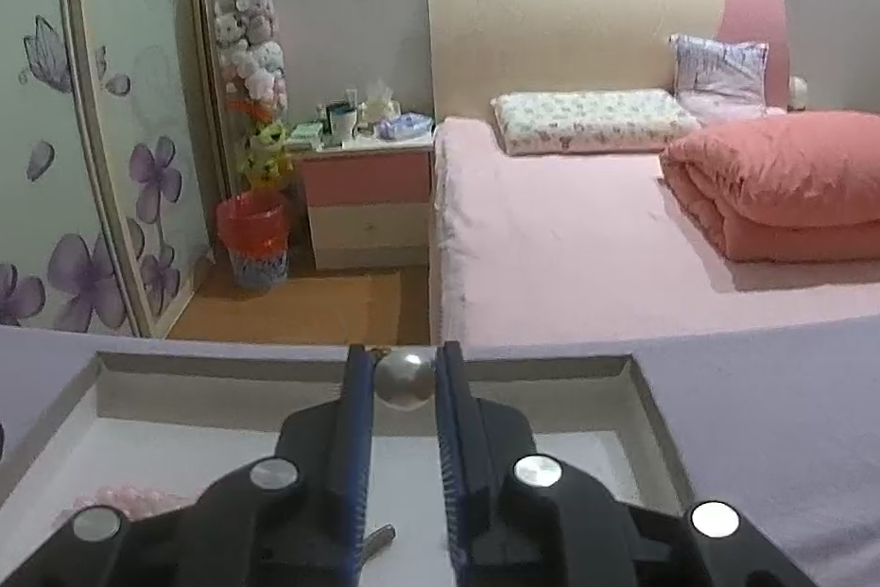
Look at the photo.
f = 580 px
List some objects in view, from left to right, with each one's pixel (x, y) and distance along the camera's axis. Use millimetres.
1. red trash bin: [252, 226]; 1926 mm
2. pink nightstand: [369, 198]; 1990 mm
3. floral pillow: [644, 120]; 1715 mm
4. floral pillow: [717, 82]; 1891 mm

